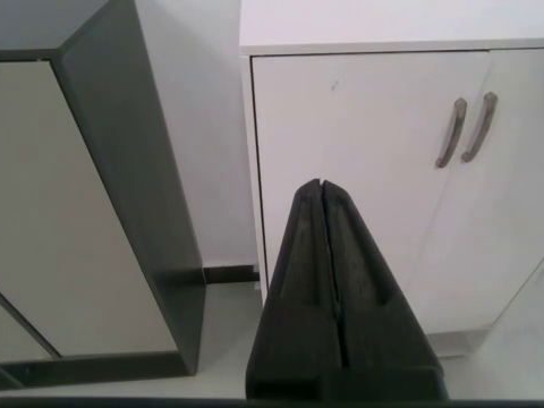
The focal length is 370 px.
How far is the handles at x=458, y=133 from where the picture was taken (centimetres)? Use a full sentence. The distance from the camera to the handles at x=458, y=133 is 46.3 cm.
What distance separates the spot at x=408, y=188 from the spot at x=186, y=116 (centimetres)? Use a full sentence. Between the spot at x=408, y=188 and the spot at x=186, y=116, the distance is 47.1 cm.
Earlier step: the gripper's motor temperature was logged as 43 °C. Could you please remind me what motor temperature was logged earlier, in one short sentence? The logged motor temperature was 43 °C.
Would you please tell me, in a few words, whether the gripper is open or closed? It looks closed.
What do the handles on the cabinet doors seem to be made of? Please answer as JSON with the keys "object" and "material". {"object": "cabinet door handles", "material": "metal"}
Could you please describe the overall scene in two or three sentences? The view looks out past a dark gripper towards a white cabinet with two doors and curved handles. To the left is a piece of furniture with a dark grey frame and pale front panels. A white wall and a light floor can be seen in the gap between them.
